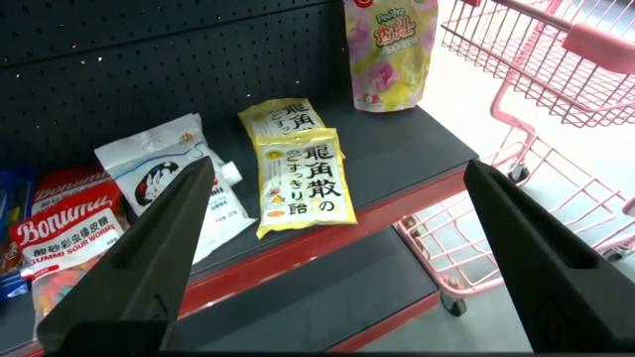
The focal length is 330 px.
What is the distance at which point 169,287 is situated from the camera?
0.088m

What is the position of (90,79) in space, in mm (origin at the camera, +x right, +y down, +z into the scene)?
(-320, -150, 457)

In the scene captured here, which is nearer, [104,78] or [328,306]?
[104,78]

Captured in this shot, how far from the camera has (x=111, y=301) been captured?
6.8 centimetres

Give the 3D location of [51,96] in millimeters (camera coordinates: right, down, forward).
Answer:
(-368, -123, 448)

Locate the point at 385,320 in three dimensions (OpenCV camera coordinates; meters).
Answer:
(0.158, 0.312, 0.747)

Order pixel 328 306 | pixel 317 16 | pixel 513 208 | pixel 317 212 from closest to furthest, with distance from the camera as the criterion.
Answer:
pixel 513 208, pixel 317 212, pixel 317 16, pixel 328 306

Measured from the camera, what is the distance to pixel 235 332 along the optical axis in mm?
713

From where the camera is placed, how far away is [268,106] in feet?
1.953

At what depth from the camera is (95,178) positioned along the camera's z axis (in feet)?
1.571

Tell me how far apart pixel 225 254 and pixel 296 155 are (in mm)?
180

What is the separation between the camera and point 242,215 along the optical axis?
0.430m

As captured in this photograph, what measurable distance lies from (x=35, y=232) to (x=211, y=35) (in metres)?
0.352

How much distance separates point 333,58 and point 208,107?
24.7 centimetres

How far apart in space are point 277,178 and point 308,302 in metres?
0.409

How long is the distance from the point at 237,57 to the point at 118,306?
52.6 cm

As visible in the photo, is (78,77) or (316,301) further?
(316,301)

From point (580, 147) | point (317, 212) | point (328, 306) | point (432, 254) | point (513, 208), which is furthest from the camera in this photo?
point (580, 147)

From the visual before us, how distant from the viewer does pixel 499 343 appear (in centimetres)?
81.4

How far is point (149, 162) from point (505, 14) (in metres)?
0.549

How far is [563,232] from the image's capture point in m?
0.088

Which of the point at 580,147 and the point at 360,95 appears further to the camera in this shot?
the point at 580,147

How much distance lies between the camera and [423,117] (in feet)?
1.962
